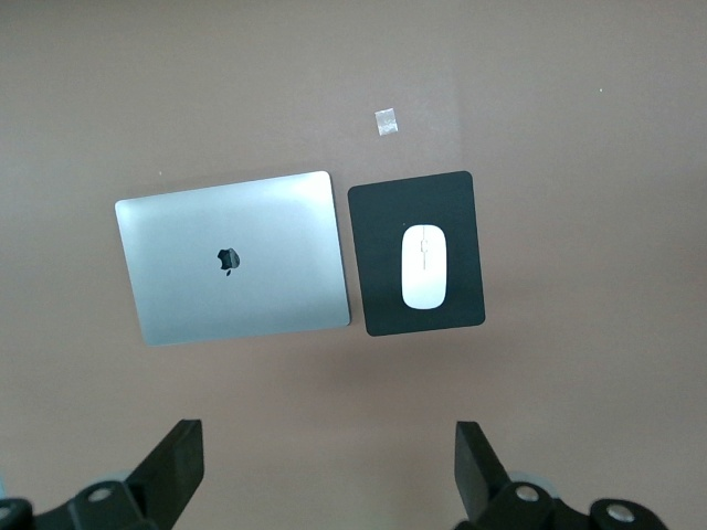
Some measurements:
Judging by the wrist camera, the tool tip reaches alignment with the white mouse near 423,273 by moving up.
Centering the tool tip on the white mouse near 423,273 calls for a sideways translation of 3.9 in to the right.
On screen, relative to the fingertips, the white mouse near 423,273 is higher.
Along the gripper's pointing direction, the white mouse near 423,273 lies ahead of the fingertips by 16.3 in.
